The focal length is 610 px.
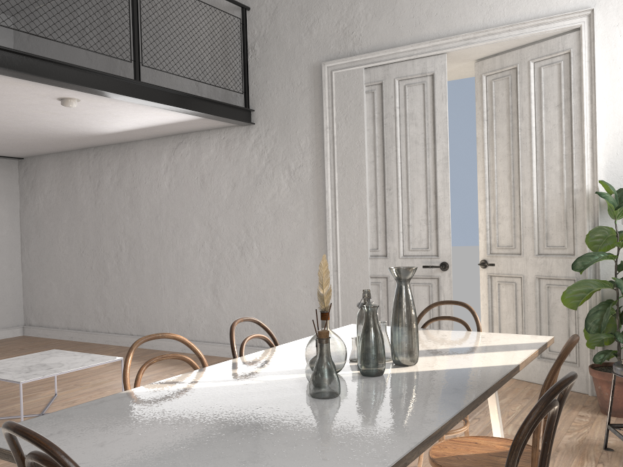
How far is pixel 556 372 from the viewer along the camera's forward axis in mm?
2027

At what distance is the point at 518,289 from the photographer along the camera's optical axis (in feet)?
17.2

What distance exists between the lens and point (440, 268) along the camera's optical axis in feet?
17.5

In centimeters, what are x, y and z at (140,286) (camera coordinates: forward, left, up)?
(731, 205, -63)

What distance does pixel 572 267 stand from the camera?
4264mm

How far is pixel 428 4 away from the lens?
17.5 feet

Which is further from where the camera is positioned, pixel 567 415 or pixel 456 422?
pixel 567 415

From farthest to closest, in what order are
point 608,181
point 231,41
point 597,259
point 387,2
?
point 231,41, point 387,2, point 608,181, point 597,259

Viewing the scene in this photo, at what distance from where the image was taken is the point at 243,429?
165cm

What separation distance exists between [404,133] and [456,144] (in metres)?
41.8

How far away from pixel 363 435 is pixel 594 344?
3414 millimetres

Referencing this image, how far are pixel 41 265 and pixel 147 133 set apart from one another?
9.47 ft

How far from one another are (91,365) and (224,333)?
89.2 inches

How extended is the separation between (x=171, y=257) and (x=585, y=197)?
4415 millimetres

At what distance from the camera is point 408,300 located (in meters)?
2.37

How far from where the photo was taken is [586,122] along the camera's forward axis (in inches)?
184

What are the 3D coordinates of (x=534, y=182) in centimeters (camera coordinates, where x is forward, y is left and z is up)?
(507, -184, 42)

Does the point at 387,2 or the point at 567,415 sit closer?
the point at 567,415

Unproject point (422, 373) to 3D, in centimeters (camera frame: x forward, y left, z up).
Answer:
(225, -41, -51)

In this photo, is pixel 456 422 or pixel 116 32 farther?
pixel 116 32

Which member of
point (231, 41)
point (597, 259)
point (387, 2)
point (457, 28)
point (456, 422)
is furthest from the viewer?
point (231, 41)

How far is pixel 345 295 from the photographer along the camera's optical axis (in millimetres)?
5821

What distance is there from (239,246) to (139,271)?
5.13ft
